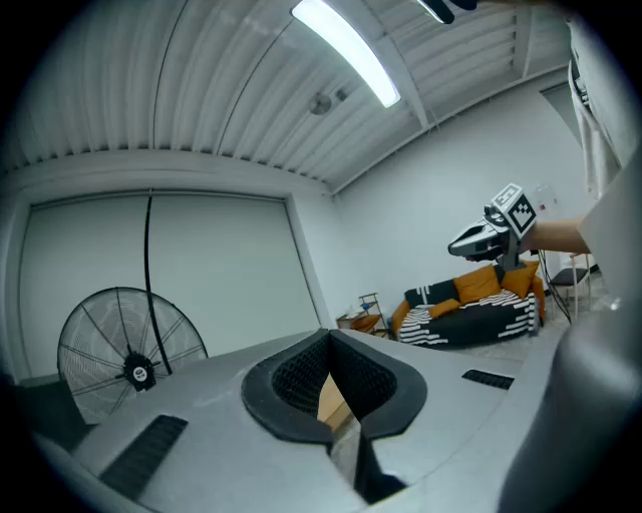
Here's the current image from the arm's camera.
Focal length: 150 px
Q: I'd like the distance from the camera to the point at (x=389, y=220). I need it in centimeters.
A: The point at (x=389, y=220) has a depth from the camera of 225 cm.
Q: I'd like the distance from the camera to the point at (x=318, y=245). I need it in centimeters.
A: The point at (x=318, y=245) has a depth from the camera of 215 cm.
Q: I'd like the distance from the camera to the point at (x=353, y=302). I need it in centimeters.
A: The point at (x=353, y=302) has a depth from the camera of 226 cm.
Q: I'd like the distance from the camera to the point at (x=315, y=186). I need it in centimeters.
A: The point at (x=315, y=186) has a depth from the camera of 245 cm.
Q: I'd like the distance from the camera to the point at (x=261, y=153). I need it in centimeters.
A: The point at (x=261, y=153) has a depth from the camera of 164 cm.
